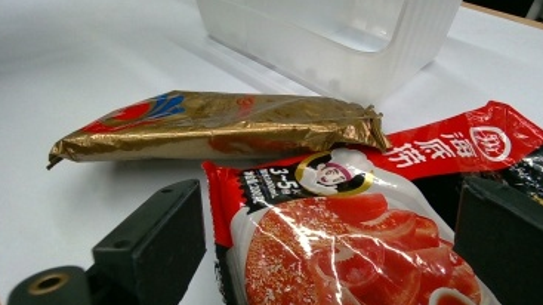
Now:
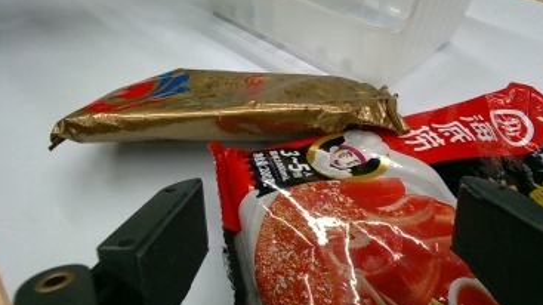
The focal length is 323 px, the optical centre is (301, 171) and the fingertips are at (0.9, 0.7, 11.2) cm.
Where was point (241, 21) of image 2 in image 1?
[234, 43]
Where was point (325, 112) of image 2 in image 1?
[312, 131]
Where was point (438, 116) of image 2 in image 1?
[420, 134]
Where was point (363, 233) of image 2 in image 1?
[346, 246]
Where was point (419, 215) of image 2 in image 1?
[400, 229]
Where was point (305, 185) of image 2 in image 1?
[293, 202]
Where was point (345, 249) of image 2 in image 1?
[331, 262]
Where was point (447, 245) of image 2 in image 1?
[427, 256]
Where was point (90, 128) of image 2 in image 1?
[88, 147]
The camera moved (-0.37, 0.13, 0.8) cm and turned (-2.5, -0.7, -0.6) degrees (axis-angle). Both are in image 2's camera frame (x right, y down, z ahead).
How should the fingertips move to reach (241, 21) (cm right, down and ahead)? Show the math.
In image 1: (234, 43)
Lens distortion: small
Without the rotation = (234, 43) rotated by (2.5, 0.7, 0.6) degrees = (238, 26)
Disparity in y = 26 − 21 = 5 px, too small to triangulate
Depth ≈ 29.9 cm
Right of the camera = (x − centre x) × depth ÷ focal length = (241 − 301) × 29.9 ÷ 323 = -5.6 cm
Down from the camera = (y − centre y) × depth ÷ focal length = (21 − 171) × 29.9 ÷ 323 = -13.9 cm
From the fingertips = (right, down, depth) − fingertips = (-5.6, -13.9, 29.9) − (0.9, 0.7, 11.2) = (-6.5, -14.6, 18.7) cm
Is that point where the fingertips would close? no
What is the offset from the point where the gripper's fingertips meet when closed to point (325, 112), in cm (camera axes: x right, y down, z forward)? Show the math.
In image 1: (312, 131)
Lens distortion: small
Without the rotation = (312, 131) rotated by (2.5, 0.7, 0.6) degrees = (317, 117)
Disparity in x = 317 − 325 = -8 px, too small to triangulate
Depth ≈ 16.2 cm
Right of the camera = (x − centre x) × depth ÷ focal length = (325 − 301) × 16.2 ÷ 323 = 1.2 cm
Down from the camera = (y − centre y) × depth ÷ focal length = (112 − 171) × 16.2 ÷ 323 = -3.0 cm
From the fingertips = (right, down, depth) − fingertips = (1.2, -3.0, 16.2) − (0.9, 0.7, 11.2) = (0.3, -3.7, 5.0) cm
Is that point where the fingertips would close? no
